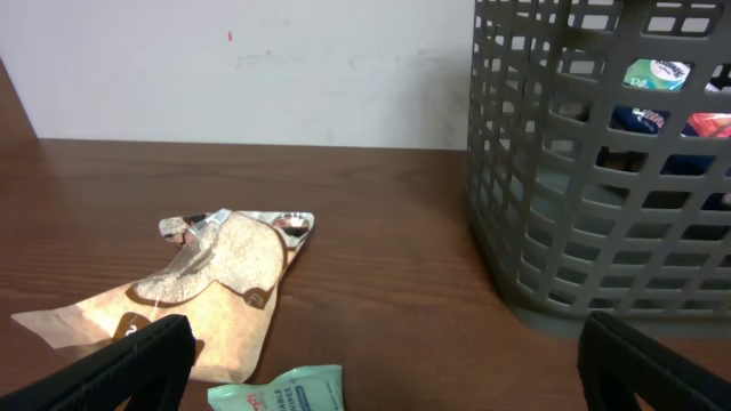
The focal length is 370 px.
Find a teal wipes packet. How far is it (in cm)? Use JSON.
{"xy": [305, 389], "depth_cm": 22.6}
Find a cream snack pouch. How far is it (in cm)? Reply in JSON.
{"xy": [214, 285], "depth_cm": 31.0}
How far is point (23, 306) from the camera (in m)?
0.315
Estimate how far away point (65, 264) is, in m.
0.361
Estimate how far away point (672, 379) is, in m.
0.061
